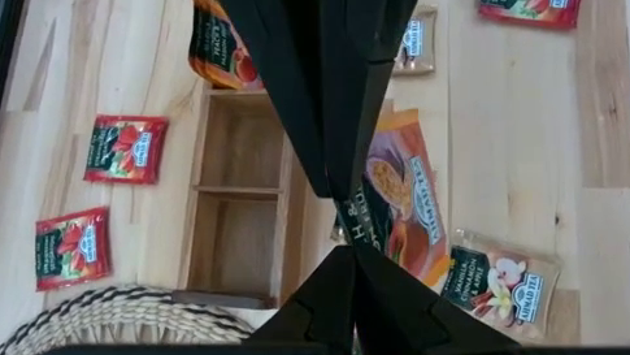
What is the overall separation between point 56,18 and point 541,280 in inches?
20.46

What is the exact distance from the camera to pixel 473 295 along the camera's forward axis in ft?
0.98

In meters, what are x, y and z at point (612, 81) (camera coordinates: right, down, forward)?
(0.225, -0.073, 0.317)

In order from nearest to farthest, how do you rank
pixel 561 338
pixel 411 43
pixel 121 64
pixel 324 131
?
1. pixel 324 131
2. pixel 561 338
3. pixel 411 43
4. pixel 121 64

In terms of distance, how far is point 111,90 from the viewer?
0.41 metres

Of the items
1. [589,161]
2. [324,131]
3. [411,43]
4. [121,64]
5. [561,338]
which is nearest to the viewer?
[324,131]

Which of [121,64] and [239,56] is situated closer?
[239,56]

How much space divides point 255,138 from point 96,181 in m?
0.16

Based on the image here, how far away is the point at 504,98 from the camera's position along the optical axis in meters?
0.33

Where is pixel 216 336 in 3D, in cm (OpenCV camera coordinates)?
(-7.8, 12.5, 32.8)

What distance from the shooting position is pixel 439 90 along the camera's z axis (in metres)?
0.34

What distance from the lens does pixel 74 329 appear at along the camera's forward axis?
0.35m

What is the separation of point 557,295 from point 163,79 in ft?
1.24

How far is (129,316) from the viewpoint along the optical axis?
1.139 feet

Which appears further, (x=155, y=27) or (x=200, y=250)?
(x=155, y=27)

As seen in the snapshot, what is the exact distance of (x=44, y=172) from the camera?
40.6 centimetres

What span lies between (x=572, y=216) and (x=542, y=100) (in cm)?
9.1

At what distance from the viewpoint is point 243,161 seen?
356 mm

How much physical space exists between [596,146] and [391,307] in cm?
31.0

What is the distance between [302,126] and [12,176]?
0.43 metres

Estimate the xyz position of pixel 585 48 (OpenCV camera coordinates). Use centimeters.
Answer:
(21.0, -10.0, 32.7)

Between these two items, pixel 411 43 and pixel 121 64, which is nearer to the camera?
pixel 411 43

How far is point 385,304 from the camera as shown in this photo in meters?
0.07
